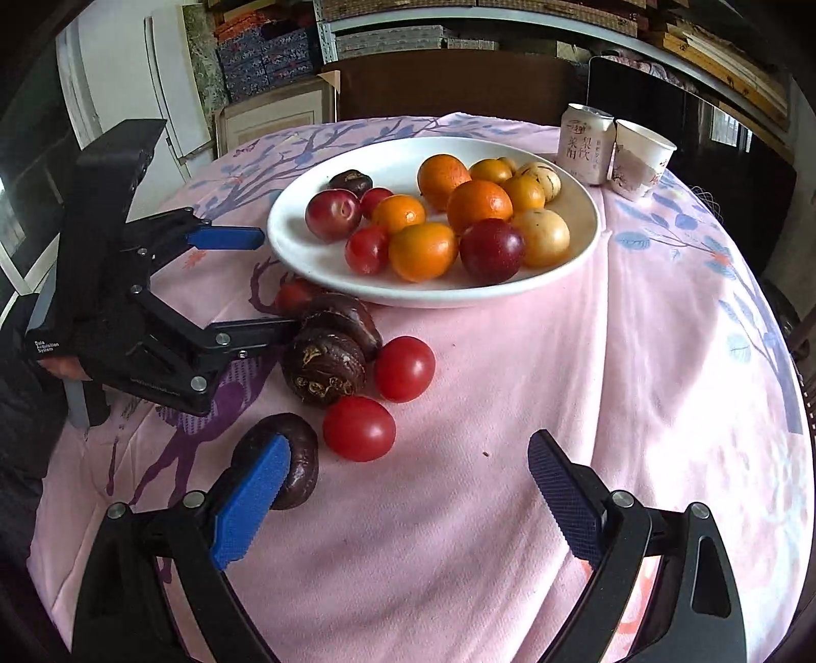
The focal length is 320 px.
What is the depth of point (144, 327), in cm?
10.6
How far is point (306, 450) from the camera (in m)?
0.126
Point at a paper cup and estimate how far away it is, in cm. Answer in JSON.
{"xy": [644, 153], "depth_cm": 20.7}
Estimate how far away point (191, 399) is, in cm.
10.4
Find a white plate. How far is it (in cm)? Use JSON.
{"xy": [392, 164], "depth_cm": 29.3}
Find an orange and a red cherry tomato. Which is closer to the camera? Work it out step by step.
Orange: pixel (423, 252), depth ≈ 17.0 cm
Red cherry tomato: pixel (358, 429), depth ≈ 12.5 cm
Depths: 12.5 < 17.0
Closer to the camera: red cherry tomato
